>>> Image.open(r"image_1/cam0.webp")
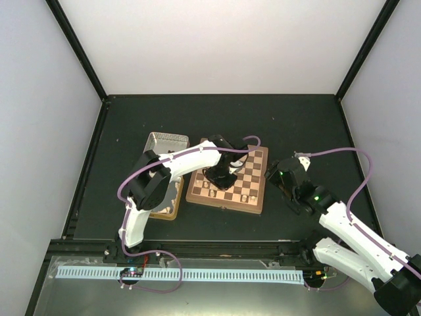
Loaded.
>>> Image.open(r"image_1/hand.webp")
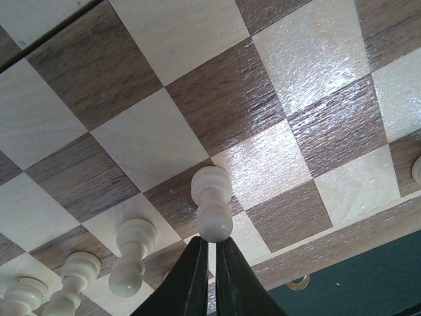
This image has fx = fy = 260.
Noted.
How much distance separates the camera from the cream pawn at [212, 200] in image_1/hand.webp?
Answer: I'd say 84 millimeters.
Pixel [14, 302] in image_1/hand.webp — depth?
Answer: The depth is 111 millimeters.
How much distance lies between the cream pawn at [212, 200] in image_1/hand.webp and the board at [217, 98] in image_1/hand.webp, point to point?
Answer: Straight line: 33 millimeters.
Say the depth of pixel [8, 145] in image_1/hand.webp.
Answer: 88 millimeters or so.
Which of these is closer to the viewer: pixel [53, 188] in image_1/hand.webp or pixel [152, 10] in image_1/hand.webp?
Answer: Pixel [152, 10] in image_1/hand.webp.
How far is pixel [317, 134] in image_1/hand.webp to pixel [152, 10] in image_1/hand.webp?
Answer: approx 68 millimeters
